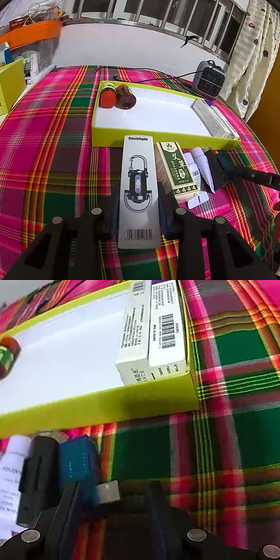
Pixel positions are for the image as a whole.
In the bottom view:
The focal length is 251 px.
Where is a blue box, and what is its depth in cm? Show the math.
Pixel: (80, 464)
Edges: (59, 469), (99, 468)
Span in pixels = sqrt((99 - 59)^2 + (469 - 468)^2) = 40 px
Actual span: about 2.4 cm
Distance = focal length * actual span / span in pixels = 251 * 2.4 / 40 = 15.1 cm
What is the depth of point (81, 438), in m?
0.156
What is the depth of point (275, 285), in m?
0.184
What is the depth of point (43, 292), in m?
0.464
